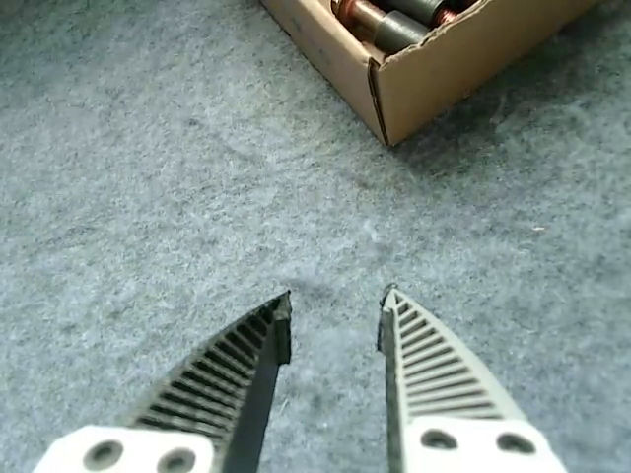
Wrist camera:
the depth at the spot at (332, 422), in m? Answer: 0.155 m.
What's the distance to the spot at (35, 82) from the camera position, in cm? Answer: 27.5 cm.
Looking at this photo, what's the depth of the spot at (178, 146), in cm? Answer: 22.2 cm.
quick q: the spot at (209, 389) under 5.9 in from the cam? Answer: Yes.
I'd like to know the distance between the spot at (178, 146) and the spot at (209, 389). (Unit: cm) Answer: 15.7 cm.
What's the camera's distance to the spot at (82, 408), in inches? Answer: 7.3 in.
